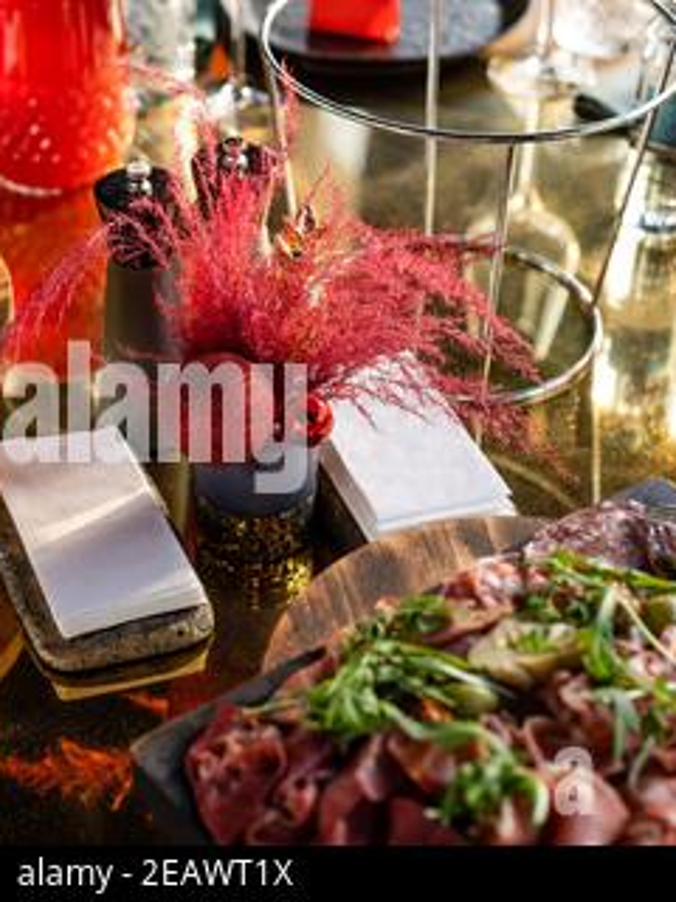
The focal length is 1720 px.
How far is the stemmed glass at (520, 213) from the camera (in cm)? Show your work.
Endpoints: (533, 97), (545, 359)
True size ≈ 24.3 cm
Apparent size = √((545 − 533)² + (359 − 97)²) = 262 px
Distance from the camera = focal length × true size ÷ apparent size = 1720 × 24.3 ÷ 262 = 159.5 cm
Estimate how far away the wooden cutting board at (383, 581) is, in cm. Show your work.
Endpoints: (261, 664), (546, 519)
True size ≈ 20.8 cm
Apparent size = √((546 − 261)² + (664 − 519)²) = 320 px
Distance from the camera = focal length × true size ÷ apparent size = 1720 × 20.8 ÷ 320 = 111.8 cm
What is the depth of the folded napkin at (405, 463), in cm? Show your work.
Endpoints: (385, 364), (497, 516)
True size ≈ 13.4 cm
Apparent size = √((497 − 385)² + (516 − 364)²) = 189 px
Distance from the camera = focal length × true size ÷ apparent size = 1720 × 13.4 ÷ 189 = 121.9 cm
